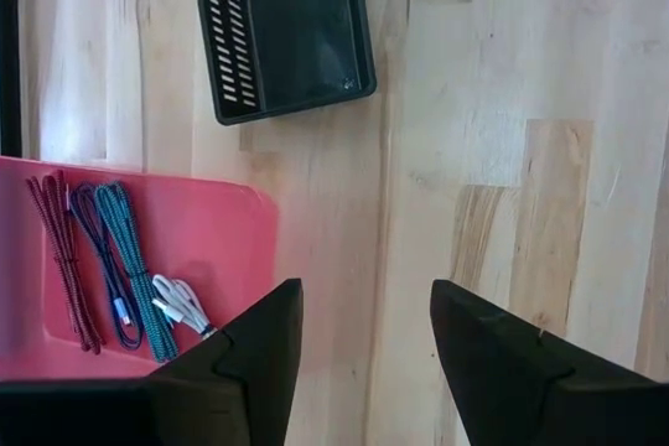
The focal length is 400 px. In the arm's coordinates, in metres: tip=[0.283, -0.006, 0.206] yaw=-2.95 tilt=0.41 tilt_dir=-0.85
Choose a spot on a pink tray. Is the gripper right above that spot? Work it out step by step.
Pink tray: at (118, 273)
Going straight down, the gripper lands at: (402, 251)
Gap right in the image ≈ -0.250 m
Gap up in the image ≈ -0.021 m
Image right, in the arm's axes = (cos(yaw), sin(yaw)) = (cos(-2.95), sin(-2.95)) = (-0.982, -0.190)
Image up, in the arm's axes = (-sin(yaw), cos(yaw)) = (0.190, -0.982)
Move = gap right × image right + gap up × image up = -0.250 × (-0.982, -0.190) + (-0.021) × (0.190, -0.982) = (0.242, 0.068) m
Target = tip + move = (0.283, -0.006) + (0.242, 0.068) = (0.525, 0.062) m
Length of the move = √(0.242² + 0.068²) = 0.251 m
Lined up (within 0.02 m)? 0.251 ≥ 0.02, so no
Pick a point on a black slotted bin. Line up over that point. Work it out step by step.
Black slotted bin: at (291, 56)
Going straight down, the gripper lands at: (402, 251)
Gap right in the image ≈ -0.083 m
Gap up in the image ≈ 0.153 m
Image right, in the arm's axes = (cos(yaw), sin(yaw)) = (cos(-2.95), sin(-2.95)) = (-0.982, -0.190)
Image up, in the arm's axes = (-sin(yaw), cos(yaw)) = (0.190, -0.982)
Move = gap right × image right + gap up × image up = -0.083 × (-0.982, -0.190) + 0.153 × (0.190, -0.982) = (0.111, -0.134) m
Target = tip + move = (0.283, -0.006) + (0.111, -0.134) = (0.394, -0.140) m
Length of the move = √(0.111² + (-0.134)²) = 0.174 m
Lined up before the move (within 0.02 m)? 0.174 ≥ 0.02, so no
